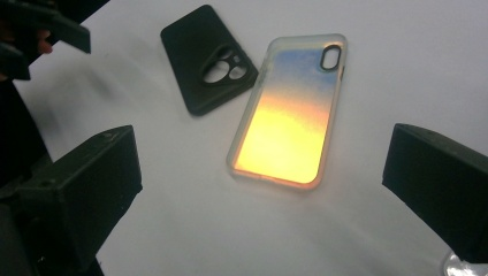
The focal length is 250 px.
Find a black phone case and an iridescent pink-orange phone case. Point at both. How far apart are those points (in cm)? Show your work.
Black phone case: pixel (201, 56), depth ≈ 27.1 cm
Iridescent pink-orange phone case: pixel (294, 115), depth ≈ 21.0 cm
Gap in the image plane ≈ 11.1 cm
Depth gap = 27.1 - 21.0 = 6.1 cm
Total distance = √(gap in the image plane² + depth gap²) = √(11.1² + 6.1²) = 12.7 cm
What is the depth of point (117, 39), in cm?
37.4
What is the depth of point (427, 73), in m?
0.190
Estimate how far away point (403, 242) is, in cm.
14.3
